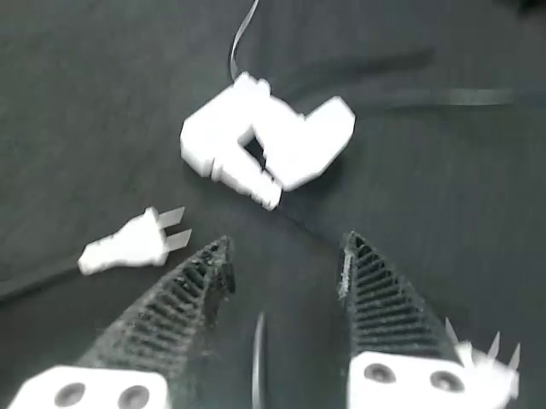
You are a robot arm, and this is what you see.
Work out how far pixel (x=164, y=164) is from the camera's viewpoint. (Unit: centimetres)
22
Guess how far pixel (x=540, y=41) is from the lens. (Unit: centimetres)
29
depth of pixel (x=530, y=122)
(Unit: centimetres)
26
Is pixel (x=14, y=331) less than 30 centimetres out from the lens?
Yes.
Measure how much further back pixel (x=415, y=150) is relative to pixel (x=131, y=275). (Unit: centimetres)
4
What's the range from the camera to pixel (x=60, y=31) in centimetres?
23
what's the real distance pixel (x=530, y=122) to pixel (x=131, y=275)
(Unit: centimetres)
27
